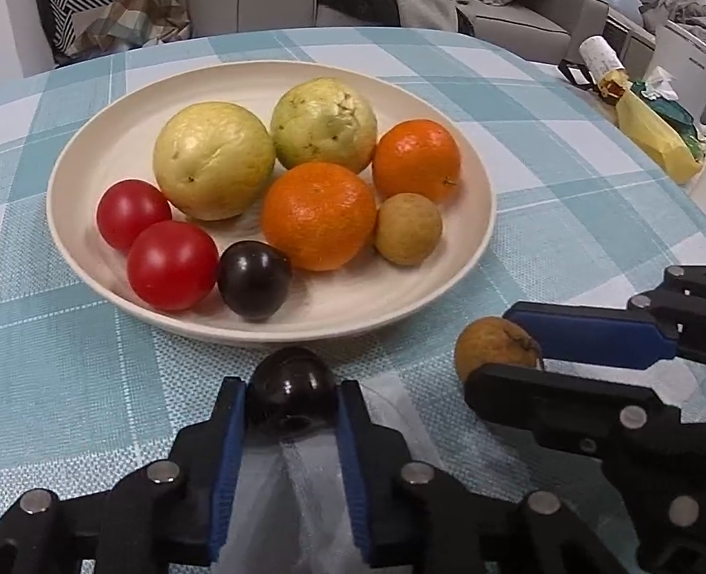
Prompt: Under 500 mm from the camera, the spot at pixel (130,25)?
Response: Nope

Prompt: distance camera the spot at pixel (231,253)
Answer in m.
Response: Around 0.131 m

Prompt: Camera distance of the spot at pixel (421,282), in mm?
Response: Around 161 mm

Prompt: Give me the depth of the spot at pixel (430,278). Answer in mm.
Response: Around 162 mm

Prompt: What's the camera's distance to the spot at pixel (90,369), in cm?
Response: Around 12.4 cm

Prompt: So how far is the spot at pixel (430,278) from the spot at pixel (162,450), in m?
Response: Around 0.113 m

